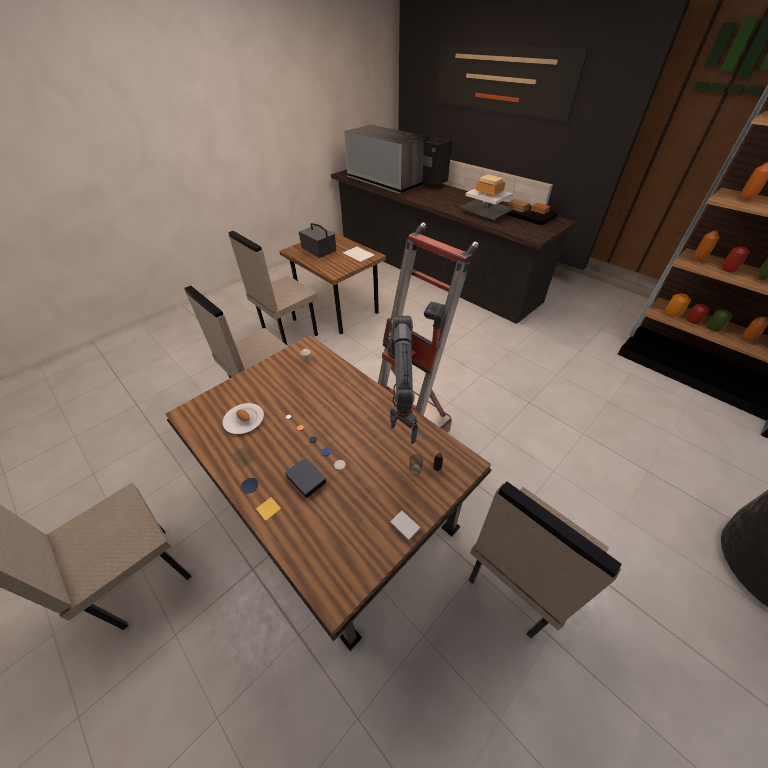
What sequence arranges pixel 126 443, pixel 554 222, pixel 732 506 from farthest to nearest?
pixel 554 222
pixel 126 443
pixel 732 506

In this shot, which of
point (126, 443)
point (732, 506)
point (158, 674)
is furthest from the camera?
point (126, 443)

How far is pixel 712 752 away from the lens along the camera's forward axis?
178.6cm

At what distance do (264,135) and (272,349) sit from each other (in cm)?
280.9

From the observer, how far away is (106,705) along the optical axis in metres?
1.942

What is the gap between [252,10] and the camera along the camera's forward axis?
11.944ft

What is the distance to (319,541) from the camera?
1.751 m

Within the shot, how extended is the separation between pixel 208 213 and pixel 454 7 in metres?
3.422

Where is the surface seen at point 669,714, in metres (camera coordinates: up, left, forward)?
(-1.648, -1.423, 1.884)

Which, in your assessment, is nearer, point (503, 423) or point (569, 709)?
point (569, 709)

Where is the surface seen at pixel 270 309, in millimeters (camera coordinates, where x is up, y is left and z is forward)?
(694, 1057, 3521)

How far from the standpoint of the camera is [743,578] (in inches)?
88.95

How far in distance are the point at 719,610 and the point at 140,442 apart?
4158mm

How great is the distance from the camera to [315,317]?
434.7 cm

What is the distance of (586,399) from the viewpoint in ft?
11.106

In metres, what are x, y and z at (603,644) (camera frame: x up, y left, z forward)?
(-1.443, -1.216, 2.093)

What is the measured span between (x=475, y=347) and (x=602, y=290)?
204.5cm

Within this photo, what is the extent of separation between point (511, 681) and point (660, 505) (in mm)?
1611

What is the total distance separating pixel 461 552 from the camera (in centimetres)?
245.7

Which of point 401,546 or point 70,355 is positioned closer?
point 401,546

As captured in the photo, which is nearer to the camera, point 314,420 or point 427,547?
point 314,420

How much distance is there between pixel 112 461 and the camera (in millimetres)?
2996

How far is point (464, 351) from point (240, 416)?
94.73 inches
